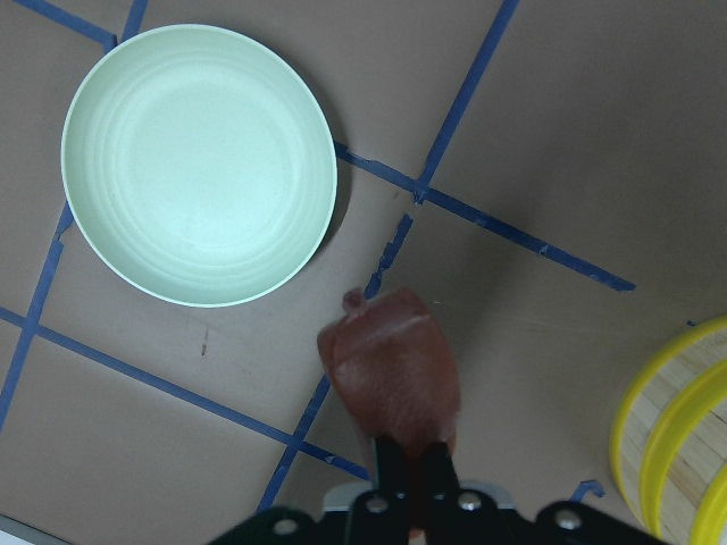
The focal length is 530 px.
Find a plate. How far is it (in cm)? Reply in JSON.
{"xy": [198, 156], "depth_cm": 39.6}
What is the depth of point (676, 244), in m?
0.403
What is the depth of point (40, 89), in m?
0.392
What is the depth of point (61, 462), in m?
0.464
